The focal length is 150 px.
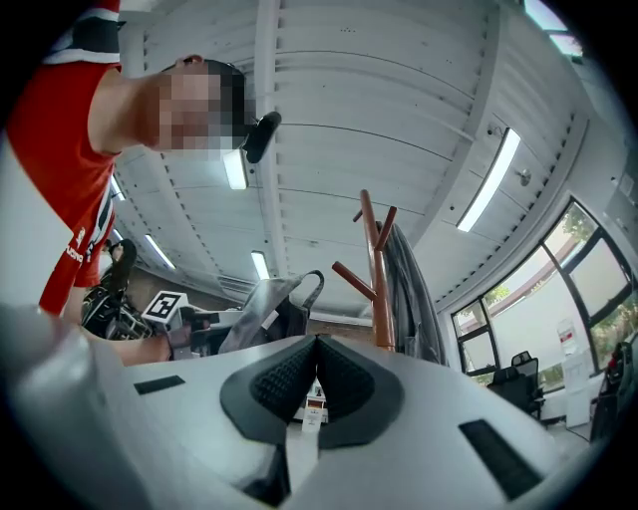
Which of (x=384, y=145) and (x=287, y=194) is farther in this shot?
(x=287, y=194)

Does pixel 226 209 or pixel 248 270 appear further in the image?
pixel 248 270

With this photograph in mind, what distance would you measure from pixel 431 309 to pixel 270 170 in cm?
172.8

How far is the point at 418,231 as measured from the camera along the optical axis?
1.76 m

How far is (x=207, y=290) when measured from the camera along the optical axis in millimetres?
4172

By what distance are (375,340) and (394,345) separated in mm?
29

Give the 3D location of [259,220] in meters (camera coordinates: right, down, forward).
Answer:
(-0.903, -0.531, 2.164)

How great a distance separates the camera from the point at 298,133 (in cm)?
125.8

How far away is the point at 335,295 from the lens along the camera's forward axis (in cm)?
343.0

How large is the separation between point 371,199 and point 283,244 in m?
1.50

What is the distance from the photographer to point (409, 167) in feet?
4.32

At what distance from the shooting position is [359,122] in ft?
3.62

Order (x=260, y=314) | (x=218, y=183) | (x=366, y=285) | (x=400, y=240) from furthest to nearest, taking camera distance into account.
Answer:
(x=218, y=183) → (x=400, y=240) → (x=366, y=285) → (x=260, y=314)

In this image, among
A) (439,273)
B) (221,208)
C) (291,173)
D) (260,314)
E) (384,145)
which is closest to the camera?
(260,314)

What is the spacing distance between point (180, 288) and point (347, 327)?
5634 mm

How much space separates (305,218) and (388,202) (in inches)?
42.73

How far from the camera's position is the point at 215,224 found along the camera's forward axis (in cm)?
233.8

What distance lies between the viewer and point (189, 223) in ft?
7.86

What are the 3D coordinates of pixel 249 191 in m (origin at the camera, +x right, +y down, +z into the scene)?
(-0.927, -0.853, 1.817)

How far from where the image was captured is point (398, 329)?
0.23 meters

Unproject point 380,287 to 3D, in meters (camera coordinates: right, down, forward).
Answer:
(0.107, 0.056, 0.250)

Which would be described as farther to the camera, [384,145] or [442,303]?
[442,303]

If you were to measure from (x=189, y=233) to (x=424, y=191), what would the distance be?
13.509ft
